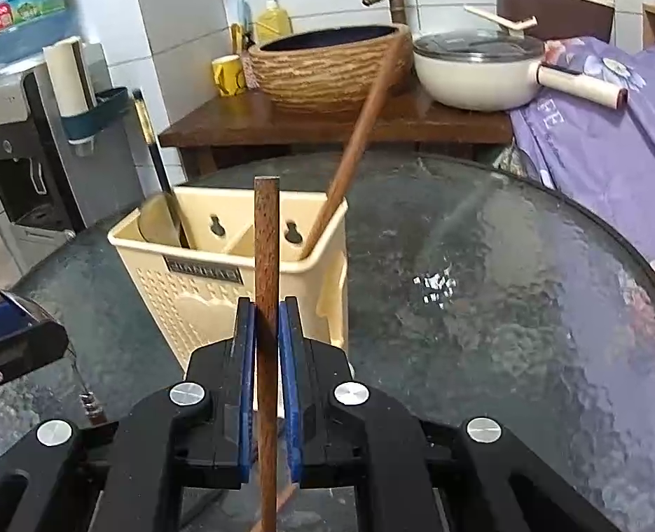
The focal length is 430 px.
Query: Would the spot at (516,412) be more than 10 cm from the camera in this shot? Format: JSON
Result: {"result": true}
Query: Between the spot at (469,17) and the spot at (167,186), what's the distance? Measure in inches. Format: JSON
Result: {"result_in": 41.8}
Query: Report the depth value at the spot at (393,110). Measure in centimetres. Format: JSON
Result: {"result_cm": 83.7}
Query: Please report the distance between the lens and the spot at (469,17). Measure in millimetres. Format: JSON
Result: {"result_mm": 992}
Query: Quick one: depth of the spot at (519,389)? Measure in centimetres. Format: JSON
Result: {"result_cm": 30.9}
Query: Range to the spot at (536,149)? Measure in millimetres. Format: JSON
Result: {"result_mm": 702}
